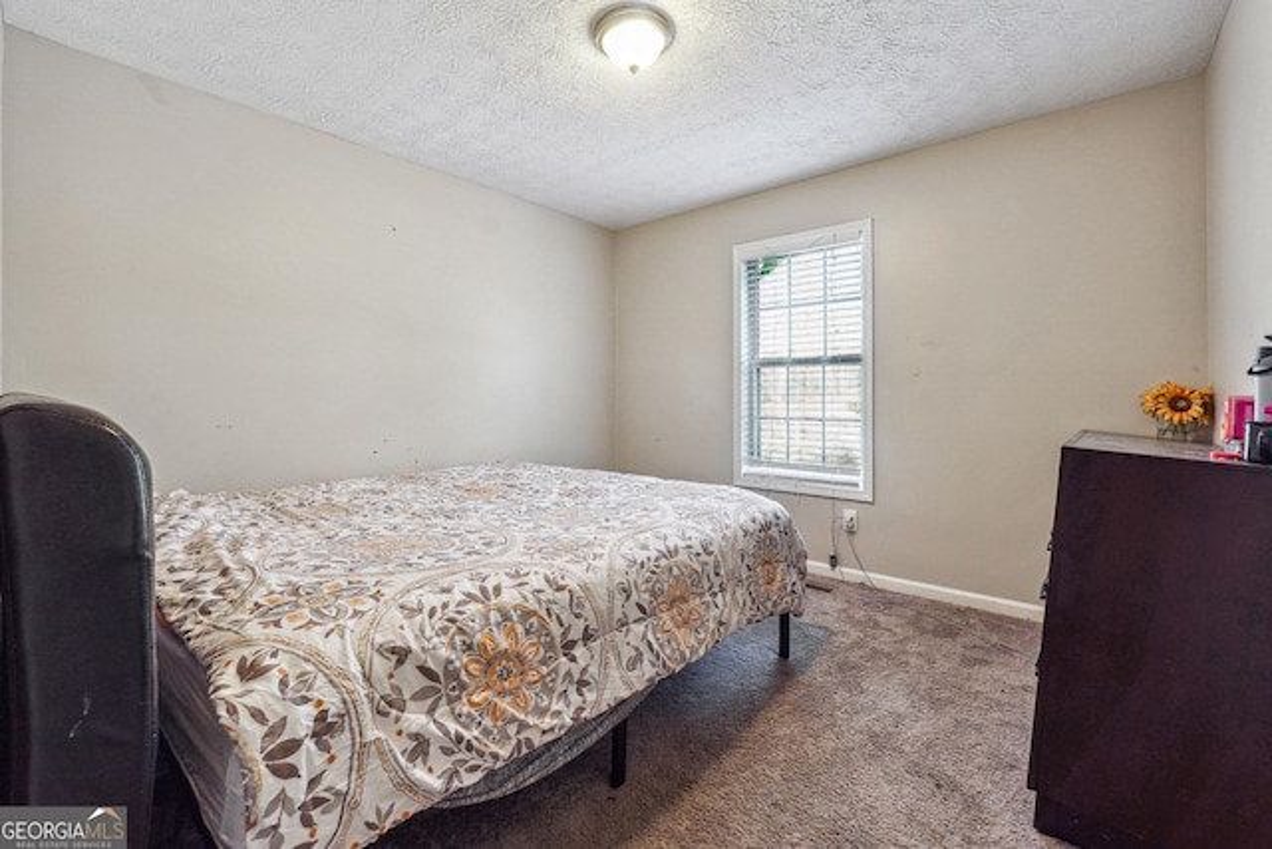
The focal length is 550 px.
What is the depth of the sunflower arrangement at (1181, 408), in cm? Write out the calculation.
Opposite edges: (1140, 408), (1214, 408)
Real size ≈ 29.6 cm
Apparent size = 1214 − 1140 = 74 px
Depth = focal length × real size / apparent size = 550 × 29.6 / 74 = 220.0 cm
